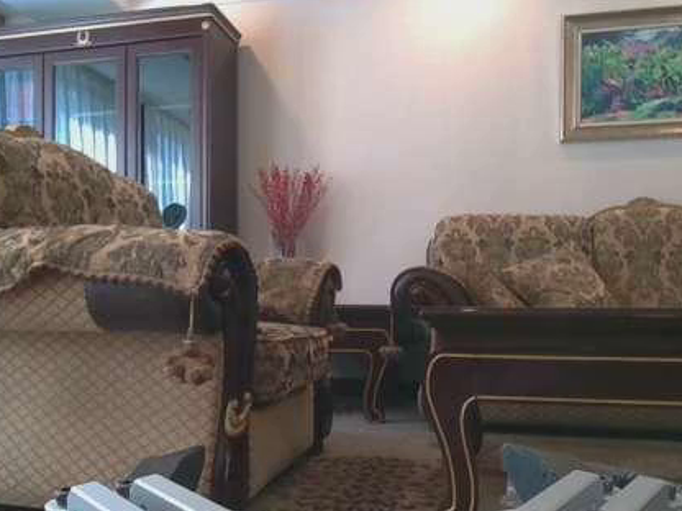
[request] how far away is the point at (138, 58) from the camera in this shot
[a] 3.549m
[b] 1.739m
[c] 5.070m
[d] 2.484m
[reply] a
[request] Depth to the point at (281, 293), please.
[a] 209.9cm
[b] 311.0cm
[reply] a
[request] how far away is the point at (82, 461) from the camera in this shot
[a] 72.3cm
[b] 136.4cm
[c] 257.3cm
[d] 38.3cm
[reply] b
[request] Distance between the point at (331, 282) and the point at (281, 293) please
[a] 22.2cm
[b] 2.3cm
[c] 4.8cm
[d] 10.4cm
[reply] a
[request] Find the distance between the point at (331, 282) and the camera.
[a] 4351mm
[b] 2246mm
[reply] b
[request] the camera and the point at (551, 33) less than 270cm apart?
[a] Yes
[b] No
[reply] b
